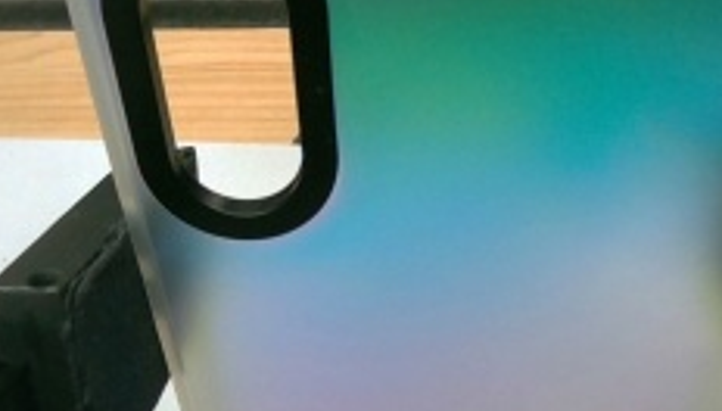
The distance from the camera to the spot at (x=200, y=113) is 308 mm.
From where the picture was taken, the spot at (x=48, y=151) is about 276 mm away.
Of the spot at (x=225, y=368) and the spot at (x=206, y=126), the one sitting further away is the spot at (x=206, y=126).
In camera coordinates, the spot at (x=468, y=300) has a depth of 71 mm.
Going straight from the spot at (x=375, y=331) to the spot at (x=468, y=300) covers 11 mm.
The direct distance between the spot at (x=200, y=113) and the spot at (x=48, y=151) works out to 65 mm.
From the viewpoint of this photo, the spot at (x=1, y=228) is 254 mm away.
